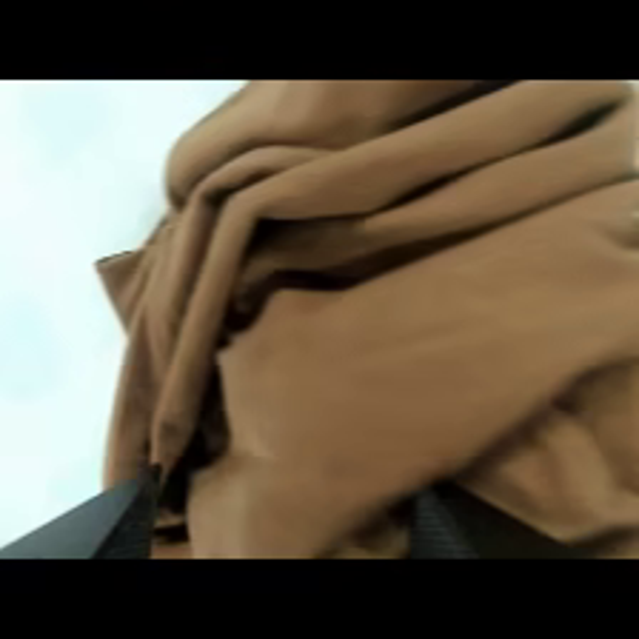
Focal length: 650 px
Is the spot at (95, 512) at a shallower depth than the spot at (18, 312)?
Answer:
Yes.
Estimate depth: the spot at (124, 155).
Answer:
The spot at (124, 155) is at a depth of 29.1 cm.
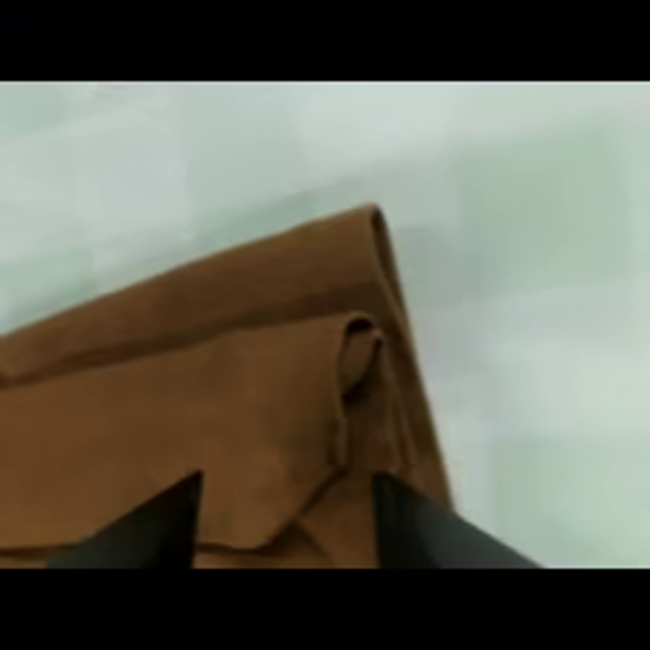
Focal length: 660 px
Is the spot at (198, 169) at a shallower depth than the spot at (488, 111)?
Answer:
No.
Estimate depth: the spot at (178, 311).
Answer:
The spot at (178, 311) is at a depth of 21.4 cm.
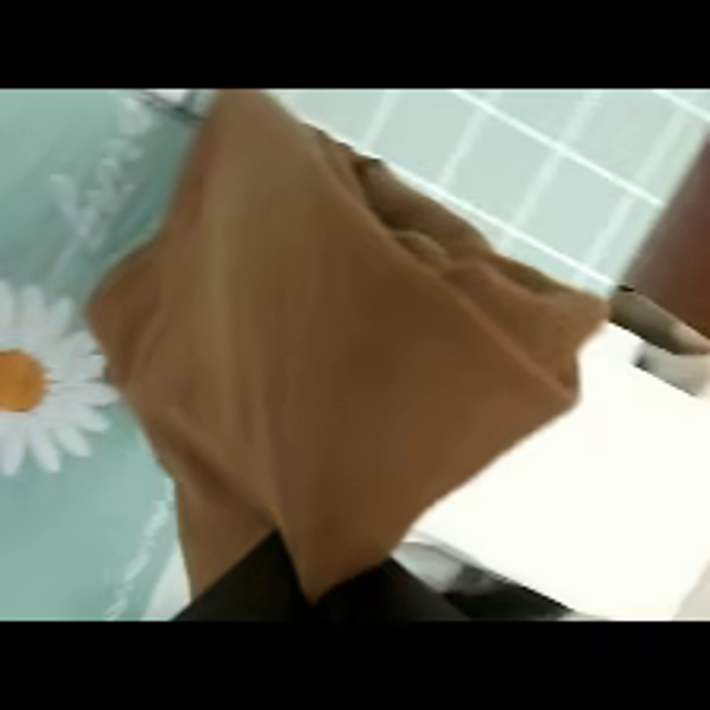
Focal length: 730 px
Estimate depth: the spot at (584, 128).
Answer:
The spot at (584, 128) is at a depth of 44.1 cm.
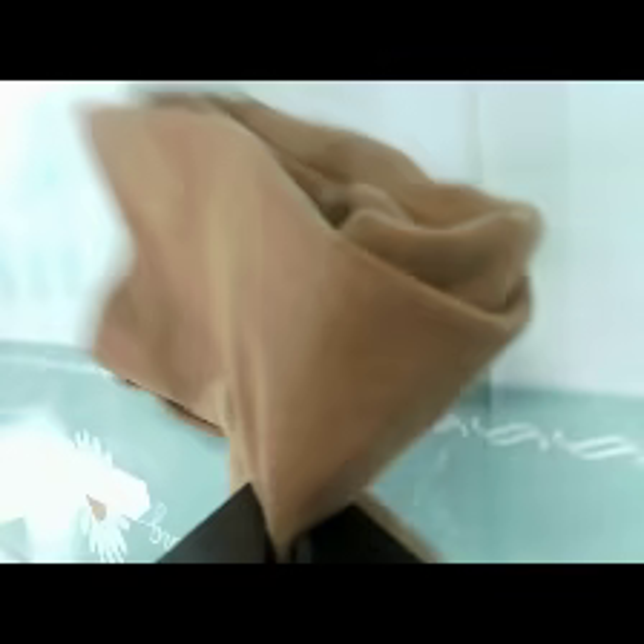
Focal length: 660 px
Estimate depth: the spot at (76, 271).
Answer:
The spot at (76, 271) is at a depth of 51.6 cm.
